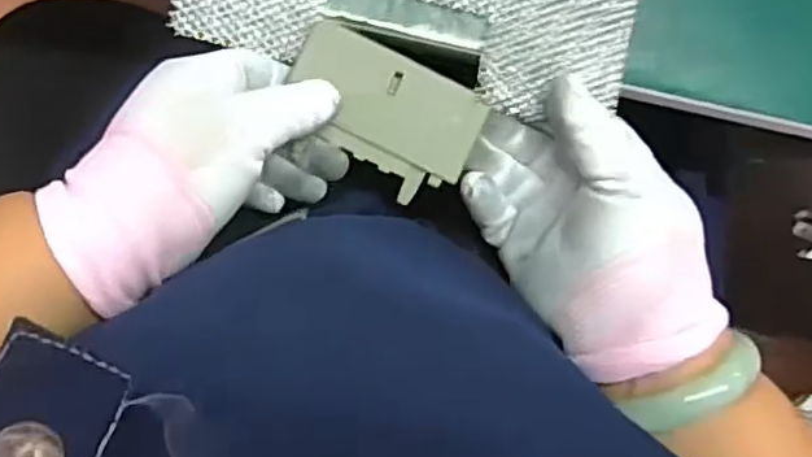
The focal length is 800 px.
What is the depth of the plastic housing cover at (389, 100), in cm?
35.0
